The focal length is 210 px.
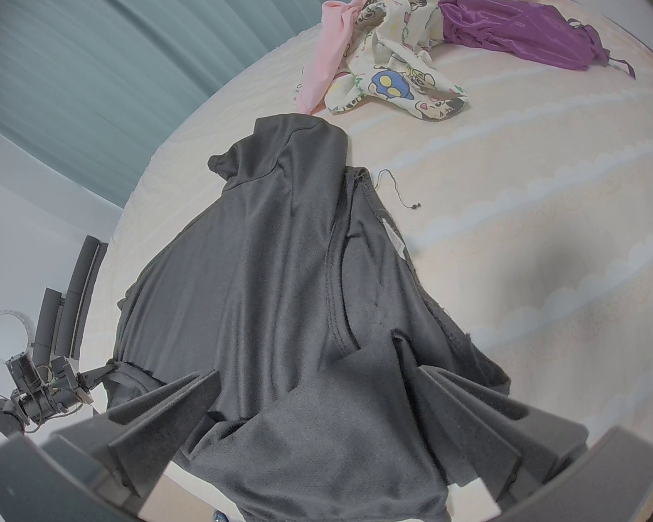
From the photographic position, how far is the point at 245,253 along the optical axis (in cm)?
19.7

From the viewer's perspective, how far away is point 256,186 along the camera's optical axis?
246 mm

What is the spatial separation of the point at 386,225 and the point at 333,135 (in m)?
0.124

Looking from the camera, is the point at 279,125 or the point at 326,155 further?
the point at 279,125

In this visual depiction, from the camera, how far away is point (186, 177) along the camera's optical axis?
0.422 meters

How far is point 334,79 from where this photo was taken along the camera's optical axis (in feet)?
0.736

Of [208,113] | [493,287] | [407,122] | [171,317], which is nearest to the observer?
[493,287]

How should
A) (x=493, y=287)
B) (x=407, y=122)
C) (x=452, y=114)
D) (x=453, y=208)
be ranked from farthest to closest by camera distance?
(x=407, y=122) → (x=452, y=114) → (x=453, y=208) → (x=493, y=287)

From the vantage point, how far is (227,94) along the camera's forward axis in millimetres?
661

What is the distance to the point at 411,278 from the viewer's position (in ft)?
0.433

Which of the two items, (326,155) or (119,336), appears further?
(119,336)

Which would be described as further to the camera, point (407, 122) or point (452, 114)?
point (407, 122)

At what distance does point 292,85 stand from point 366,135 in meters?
0.298

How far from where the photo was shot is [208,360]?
0.184 metres

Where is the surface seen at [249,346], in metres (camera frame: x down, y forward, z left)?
(0.071, 0.164, 0.064)

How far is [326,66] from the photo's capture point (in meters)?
0.211

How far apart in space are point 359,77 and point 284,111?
0.542 ft

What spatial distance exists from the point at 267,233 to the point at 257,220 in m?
0.019

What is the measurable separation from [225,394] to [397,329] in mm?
154

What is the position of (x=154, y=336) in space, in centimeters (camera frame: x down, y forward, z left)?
(11.1, 25.0, 25.3)

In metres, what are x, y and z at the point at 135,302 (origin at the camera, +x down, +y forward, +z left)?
(0.079, 0.320, 0.368)

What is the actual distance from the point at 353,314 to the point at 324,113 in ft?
0.868

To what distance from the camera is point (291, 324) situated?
0.158 metres
